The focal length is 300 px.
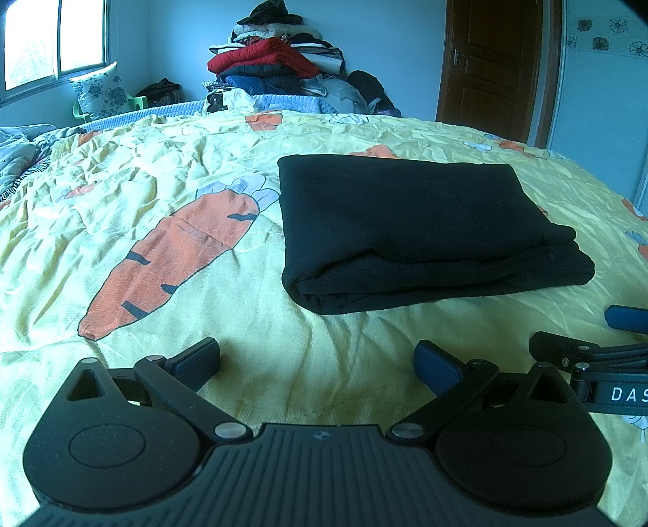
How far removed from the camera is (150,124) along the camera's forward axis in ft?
1.987

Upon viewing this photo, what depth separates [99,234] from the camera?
224mm

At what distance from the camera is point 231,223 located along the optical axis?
0.243 meters

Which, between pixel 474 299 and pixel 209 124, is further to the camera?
pixel 209 124

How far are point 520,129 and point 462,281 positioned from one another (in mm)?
2703

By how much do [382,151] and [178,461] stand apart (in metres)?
0.442

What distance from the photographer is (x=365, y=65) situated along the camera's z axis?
6.410 feet

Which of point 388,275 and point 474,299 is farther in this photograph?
point 474,299

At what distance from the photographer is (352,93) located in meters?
1.780

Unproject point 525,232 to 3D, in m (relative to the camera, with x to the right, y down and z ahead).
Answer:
(0.160, -0.031, 0.196)

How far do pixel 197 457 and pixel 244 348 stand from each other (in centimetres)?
10.0

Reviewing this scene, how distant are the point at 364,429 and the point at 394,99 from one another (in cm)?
255.0

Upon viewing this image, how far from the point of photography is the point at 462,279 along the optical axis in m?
0.164

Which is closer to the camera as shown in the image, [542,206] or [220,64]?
[542,206]

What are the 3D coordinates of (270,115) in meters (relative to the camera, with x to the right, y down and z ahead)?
(-0.115, -0.358, 0.614)

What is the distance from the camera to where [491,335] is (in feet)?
0.513

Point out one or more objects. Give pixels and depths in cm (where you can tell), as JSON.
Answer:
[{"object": "window", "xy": [49, 45]}, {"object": "flowered pillow", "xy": [101, 91], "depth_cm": 139.9}, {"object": "brown door", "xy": [494, 65], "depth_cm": 168.5}, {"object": "yellow carrot-print bedspread", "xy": [162, 191], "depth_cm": 29.7}]

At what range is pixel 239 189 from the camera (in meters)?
0.293
